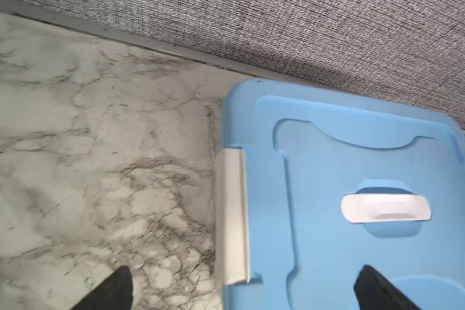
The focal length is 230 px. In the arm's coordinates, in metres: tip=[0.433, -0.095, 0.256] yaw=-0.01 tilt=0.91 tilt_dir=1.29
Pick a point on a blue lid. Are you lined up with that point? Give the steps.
Blue lid: at (329, 144)
Going straight down, the gripper lands at: (182, 261)
Gap right in the image ≈ 0.116 m
Gap up in the image ≈ 0.101 m
Image right, in the arm's axes = (cos(yaw), sin(yaw)) = (cos(-0.01), sin(-0.01)) = (1.000, -0.010)
Image up, in the arm's axes = (-sin(yaw), cos(yaw)) = (0.010, 1.000)
Move = gap right · image right + gap up · image up = 0.116 · (1.000, -0.010) + 0.101 · (0.010, 1.000) = (0.117, 0.100) m
Target = tip + move = (0.433, -0.095) + (0.117, 0.100) = (0.550, 0.005) m
Distance to move = √(0.117² + 0.100²) = 0.154 m
Lined up (within 0.02 m)? 0.154 ≥ 0.02, so no
